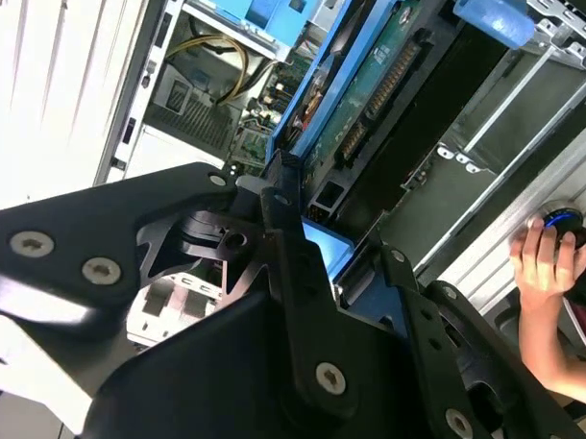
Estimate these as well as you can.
Is the disk at <373, 81> in front of pixel <111, 167>, as seen from the camera? Answer: yes
From pixel <111, 167>, how far is the disk at <373, 81>? Answer: 302 millimetres
Distance of pixel <334, 311> from the lens? Answer: 79 millimetres
Pixel <296, 198> is how far from the camera? Answer: 122 millimetres
In this picture, how far from the camera is pixel <279, 63>? Answer: 440 millimetres
depth from camera for pixel <350, 289> Answer: 128 millimetres
Estimate the distance from the camera to pixel <576, 286>. Answer: 915 millimetres
